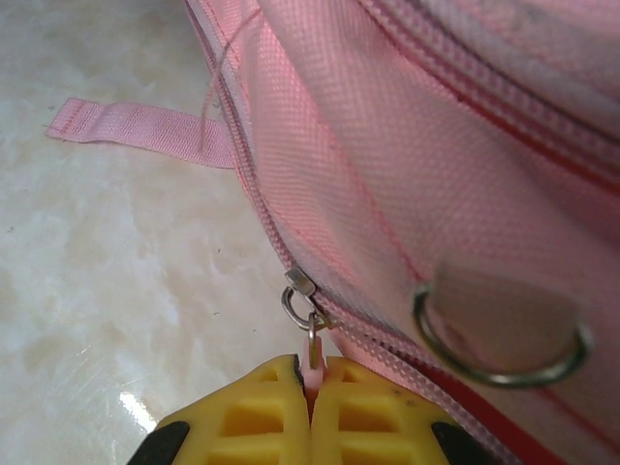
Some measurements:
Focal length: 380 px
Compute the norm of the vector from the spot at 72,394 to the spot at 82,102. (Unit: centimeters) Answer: Approx. 15.1 cm
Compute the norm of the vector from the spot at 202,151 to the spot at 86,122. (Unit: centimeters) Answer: Approx. 7.2 cm
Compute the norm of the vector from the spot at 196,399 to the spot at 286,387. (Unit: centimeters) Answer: Approx. 7.1 cm
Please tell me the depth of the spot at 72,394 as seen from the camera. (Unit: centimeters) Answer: Approx. 13.8 cm
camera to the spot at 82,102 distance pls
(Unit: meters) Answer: Approx. 0.204 m
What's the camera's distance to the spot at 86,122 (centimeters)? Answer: Approx. 19.7 cm
